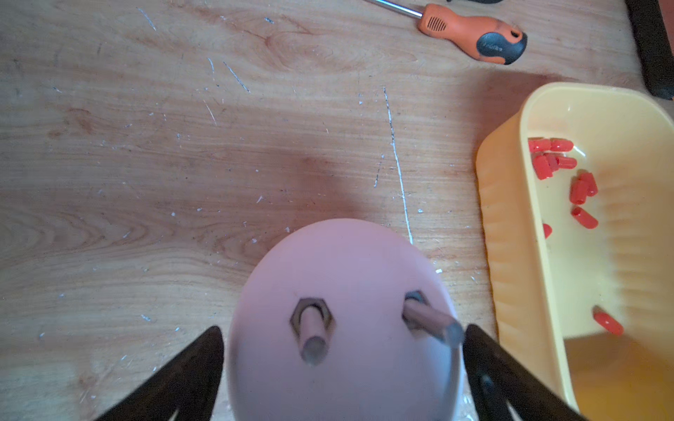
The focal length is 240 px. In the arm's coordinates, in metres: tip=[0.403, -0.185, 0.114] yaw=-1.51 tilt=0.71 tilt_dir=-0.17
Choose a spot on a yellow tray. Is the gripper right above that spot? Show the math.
Yellow tray: pixel (607, 266)
Spot straight below the gripper: (341, 337)
Offset right in the image ≈ 0.289 m
Offset up in the image ≈ 0.021 m
Image right, in the arm's axes = (cos(yaw), sin(yaw)) = (cos(-1.51), sin(-1.51)) = (0.061, -0.998)
Image up, in the arm's axes = (-sin(yaw), cos(yaw)) = (0.998, 0.061)
Move = offset right · image right + offset up · image up = 0.289 · (0.061, -0.998) + 0.021 · (0.998, 0.061) = (0.039, -0.287) m
Target = tip + move = (0.403, -0.185) + (0.039, -0.287) = (0.442, -0.472) m
Length of the move = √(0.039² + (-0.287)²) = 0.290 m
Lined up (within 0.02 m)? 0.290 ≥ 0.02, so no
